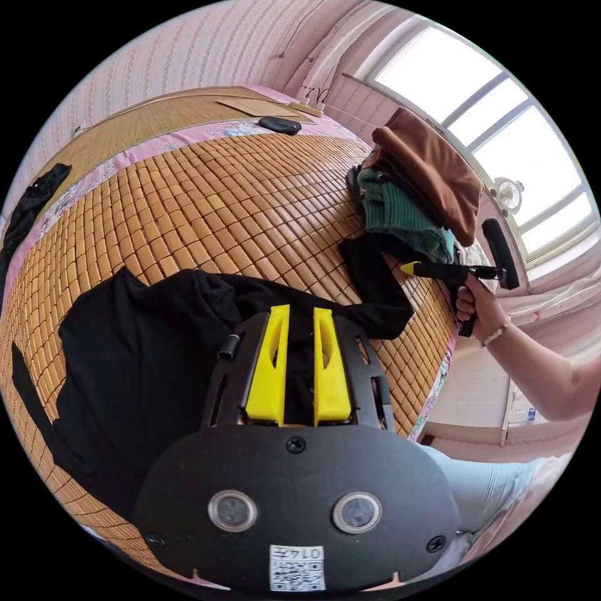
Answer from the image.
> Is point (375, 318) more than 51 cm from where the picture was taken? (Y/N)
N
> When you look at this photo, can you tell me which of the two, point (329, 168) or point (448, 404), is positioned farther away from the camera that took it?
Point (448, 404)
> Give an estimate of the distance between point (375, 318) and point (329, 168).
45.8 cm
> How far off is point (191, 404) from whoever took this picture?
17.3 cm
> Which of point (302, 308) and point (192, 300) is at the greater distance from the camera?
Point (302, 308)
